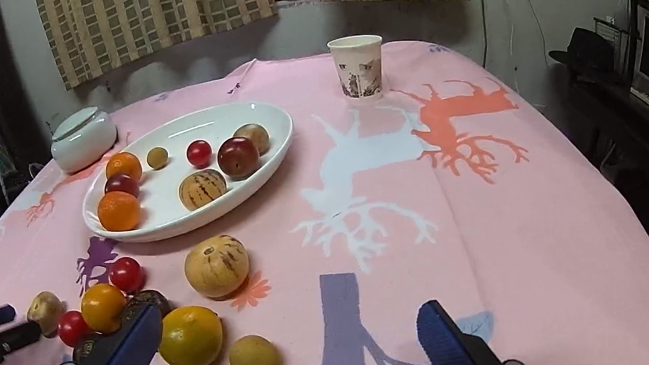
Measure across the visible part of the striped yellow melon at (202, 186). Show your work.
Real size ≈ 4.1 cm
Edges: (180, 199), (223, 176)
Size in pixels = √((223 - 180)² + (199 - 176)²) = 49 px
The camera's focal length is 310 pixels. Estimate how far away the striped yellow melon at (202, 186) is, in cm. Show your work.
Depth = focal length × real size / size in pixels = 310 × 4.1 / 49 = 25.9 cm
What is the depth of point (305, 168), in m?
0.30
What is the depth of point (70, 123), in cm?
43.7
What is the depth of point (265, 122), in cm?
36.3
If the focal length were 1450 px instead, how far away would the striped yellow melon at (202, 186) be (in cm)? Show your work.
Depth = focal length × real size / size in pixels = 1450 × 4.1 / 49 = 121.3 cm
